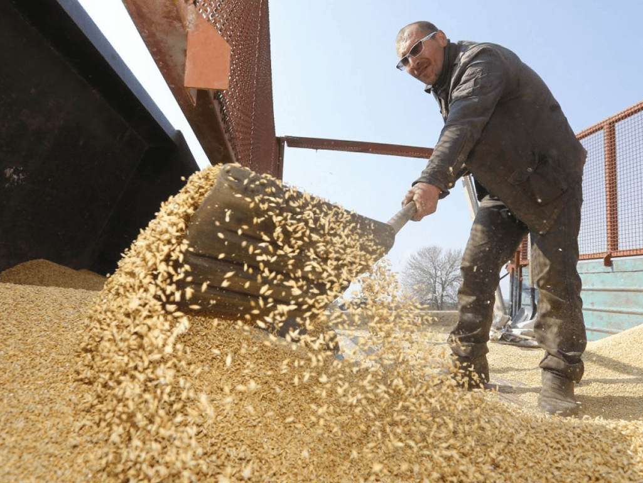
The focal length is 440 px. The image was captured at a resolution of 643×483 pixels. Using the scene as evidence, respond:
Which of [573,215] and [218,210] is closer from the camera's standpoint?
[218,210]

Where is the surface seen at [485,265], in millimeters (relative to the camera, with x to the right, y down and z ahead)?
(856, 126, 2258)

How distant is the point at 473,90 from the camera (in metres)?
1.93

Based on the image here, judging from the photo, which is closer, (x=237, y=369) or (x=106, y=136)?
(x=237, y=369)

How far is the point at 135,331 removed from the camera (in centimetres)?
122

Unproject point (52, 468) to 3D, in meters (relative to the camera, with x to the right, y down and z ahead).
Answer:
(-0.55, 0.46, 0.91)

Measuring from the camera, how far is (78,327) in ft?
4.67

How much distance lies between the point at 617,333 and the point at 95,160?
401 centimetres

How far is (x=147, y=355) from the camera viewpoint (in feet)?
3.85

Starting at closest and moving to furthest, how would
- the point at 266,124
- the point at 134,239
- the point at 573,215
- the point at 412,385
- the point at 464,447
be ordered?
the point at 464,447, the point at 412,385, the point at 573,215, the point at 134,239, the point at 266,124

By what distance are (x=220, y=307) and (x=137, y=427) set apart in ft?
1.37

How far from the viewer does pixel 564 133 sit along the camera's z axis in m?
2.10

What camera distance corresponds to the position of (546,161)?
2.04 metres

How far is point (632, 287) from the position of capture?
11.5 feet

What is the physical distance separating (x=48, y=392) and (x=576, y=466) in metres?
1.35

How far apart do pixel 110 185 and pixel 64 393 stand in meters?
1.52

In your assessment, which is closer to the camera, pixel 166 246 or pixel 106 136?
pixel 166 246

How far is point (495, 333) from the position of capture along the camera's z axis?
3.71m

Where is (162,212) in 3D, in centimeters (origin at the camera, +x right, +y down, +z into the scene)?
(-50, -9, 142)

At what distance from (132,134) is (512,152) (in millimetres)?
1943

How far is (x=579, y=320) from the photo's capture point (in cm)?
199

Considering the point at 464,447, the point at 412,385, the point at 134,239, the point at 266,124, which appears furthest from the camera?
the point at 266,124

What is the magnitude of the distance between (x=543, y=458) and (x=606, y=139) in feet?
12.3
